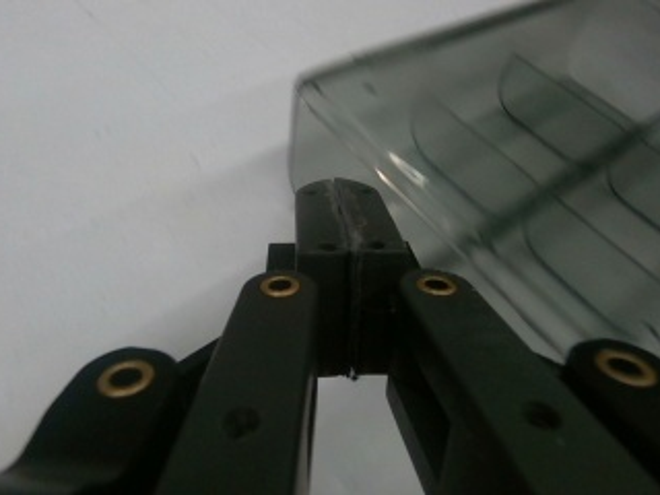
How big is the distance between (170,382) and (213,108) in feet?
0.509

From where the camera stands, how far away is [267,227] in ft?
0.519

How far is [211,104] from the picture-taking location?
19.2cm

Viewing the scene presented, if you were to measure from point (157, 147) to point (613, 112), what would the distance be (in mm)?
226

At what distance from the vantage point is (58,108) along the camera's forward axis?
176mm

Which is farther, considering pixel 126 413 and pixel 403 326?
pixel 403 326

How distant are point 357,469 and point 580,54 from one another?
27.0 cm

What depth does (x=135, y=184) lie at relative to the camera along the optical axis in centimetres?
16.0

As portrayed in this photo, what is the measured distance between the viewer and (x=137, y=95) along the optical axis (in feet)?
0.617

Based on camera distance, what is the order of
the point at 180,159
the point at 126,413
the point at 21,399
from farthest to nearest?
the point at 180,159 → the point at 21,399 → the point at 126,413

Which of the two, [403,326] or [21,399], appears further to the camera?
[21,399]

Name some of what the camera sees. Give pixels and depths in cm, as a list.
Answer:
- box (553, 176): 19.9 cm

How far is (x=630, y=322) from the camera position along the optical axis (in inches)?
6.25

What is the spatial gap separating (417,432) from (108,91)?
0.605ft

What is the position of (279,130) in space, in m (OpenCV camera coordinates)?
(-0.022, -0.049, 0.189)

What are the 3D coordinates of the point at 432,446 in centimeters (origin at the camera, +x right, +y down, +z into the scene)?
(1.6, 3.1, 7.1)

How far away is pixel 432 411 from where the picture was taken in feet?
0.245

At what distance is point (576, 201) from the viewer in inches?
7.55
